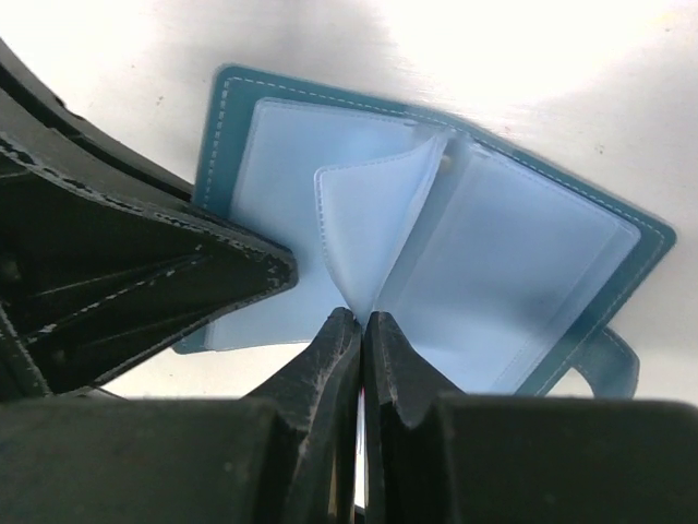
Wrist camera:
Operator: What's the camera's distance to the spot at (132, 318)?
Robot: 13.7 cm
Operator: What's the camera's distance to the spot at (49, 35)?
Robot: 23.0 cm
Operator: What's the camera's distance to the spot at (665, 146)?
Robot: 14.1 cm
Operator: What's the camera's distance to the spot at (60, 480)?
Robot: 3.1 cm
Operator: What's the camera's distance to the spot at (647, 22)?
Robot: 13.3 cm
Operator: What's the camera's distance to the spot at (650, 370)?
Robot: 16.7 cm
